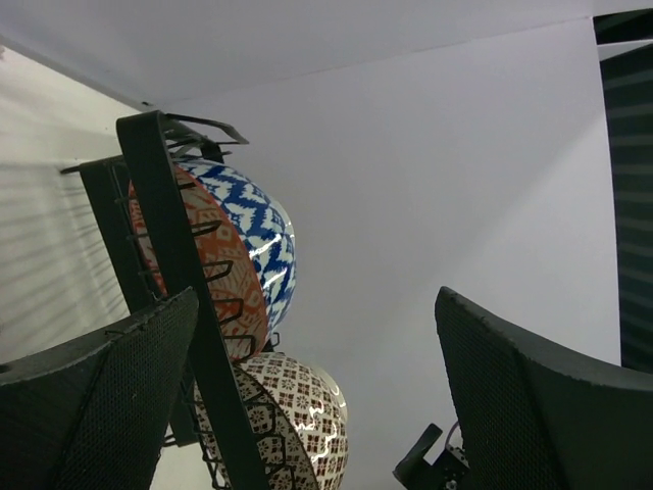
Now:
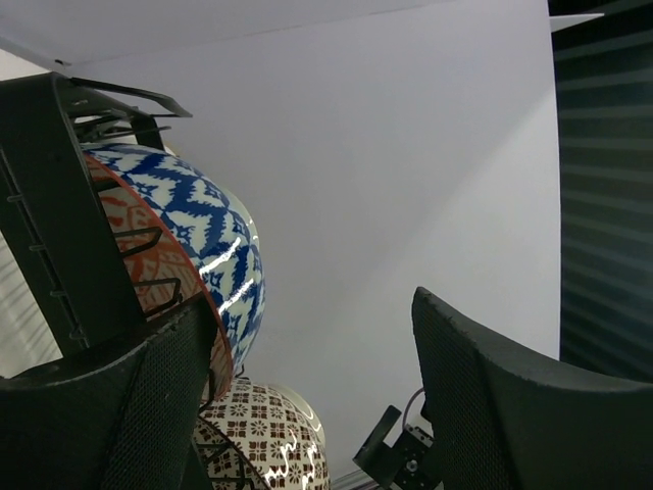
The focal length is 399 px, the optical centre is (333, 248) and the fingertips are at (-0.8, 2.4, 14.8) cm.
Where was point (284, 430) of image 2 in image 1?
[309, 389]
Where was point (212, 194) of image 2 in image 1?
[258, 194]
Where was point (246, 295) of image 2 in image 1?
[279, 269]
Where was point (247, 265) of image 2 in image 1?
[281, 247]
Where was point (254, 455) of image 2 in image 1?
[282, 402]
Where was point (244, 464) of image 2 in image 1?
[275, 409]
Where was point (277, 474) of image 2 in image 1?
[299, 419]
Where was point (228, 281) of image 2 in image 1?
[265, 255]
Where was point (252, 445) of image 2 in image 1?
[281, 395]
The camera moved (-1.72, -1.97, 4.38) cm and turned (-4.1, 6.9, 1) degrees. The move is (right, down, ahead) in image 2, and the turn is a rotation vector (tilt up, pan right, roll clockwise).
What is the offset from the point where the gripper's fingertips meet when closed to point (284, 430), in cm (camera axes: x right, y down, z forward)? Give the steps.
Same point in image 1: (309, 389)
Lens distortion: small
With the camera's turn undone = (309, 389) rotated by (4.1, -6.9, -1) degrees = (263, 360)
Disparity in y = 360 − 430 = -70 px
Pixels from centre = 360 − 248 = 112 px
Depth = (focal length × move down − pixels from centre × move ahead) ÷ disparity = (399 × (-1.97) − 112 × 4.38) ÷ (-70) = (-786.03 − 490.56) ÷ (-70) = -1276.59 ÷ (-70) = 18.2 cm
Right of the camera = (x − centre x) × depth ÷ focal length = (284 − 333) × 18.2 ÷ 399 = -2.2 cm
Down from the camera = (y − centre y) × depth ÷ focal length = (430 − 248) × 18.2 ÷ 399 = 8.3 cm
Offset = (right, down, depth) − fingertips = (-2.2, 8.3, 18.2) − (-0.8, 2.4, 14.8) = (-1.4, 5.9, 3.4) cm
Between the fingers? no
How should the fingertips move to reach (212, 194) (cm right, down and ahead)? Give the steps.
Same point in image 1: (258, 194)
Lens distortion: small
With the camera's turn undone = (258, 194) rotated by (4.1, -6.9, -1) degrees = (204, 164)
Disparity in y = 164 − 194 = -30 px
Pixels from centre = 164 − 248 = -84 px
Depth = (focal length × move down − pixels from centre × move ahead) ÷ disparity = (399 × (-1.97) − (-84) × 4.38) ÷ (-30) = (-786.03 − (-367.92)) ÷ (-30) = -418.11 ÷ (-30) = 13.9 cm
Right of the camera = (x − centre x) × depth ÷ focal length = (212 − 333) × 13.9 ÷ 399 = -4.2 cm
Down from the camera = (y − centre y) × depth ÷ focal length = (194 − 248) × 13.9 ÷ 399 = -1.9 cm
Offset = (right, down, depth) − fingertips = (-4.2, -1.9, 13.9) − (-0.8, 2.4, 14.8) = (-3.4, -4.3, -0.9) cm
Between the fingers? no
